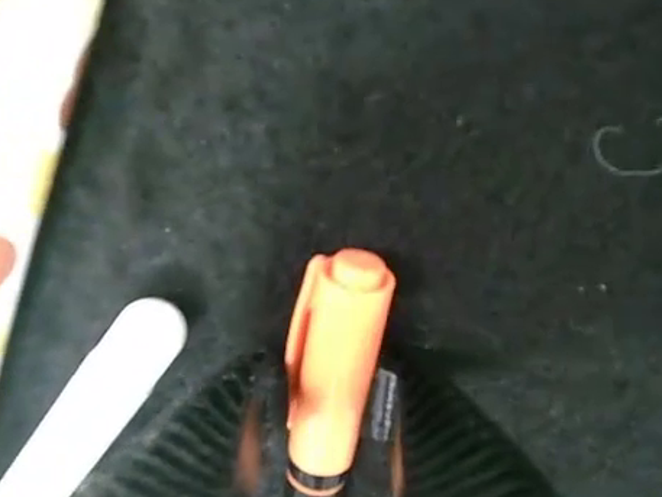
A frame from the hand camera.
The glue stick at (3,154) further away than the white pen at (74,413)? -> No
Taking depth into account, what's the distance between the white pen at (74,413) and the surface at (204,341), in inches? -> Approx. 1.2 inches
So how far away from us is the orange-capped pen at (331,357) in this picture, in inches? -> Approx. 4.2 inches
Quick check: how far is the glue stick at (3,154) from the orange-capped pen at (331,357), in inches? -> Approx. 2.3 inches
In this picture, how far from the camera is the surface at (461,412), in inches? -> Approx. 4.0 inches
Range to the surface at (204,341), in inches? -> Approx. 4.6 inches
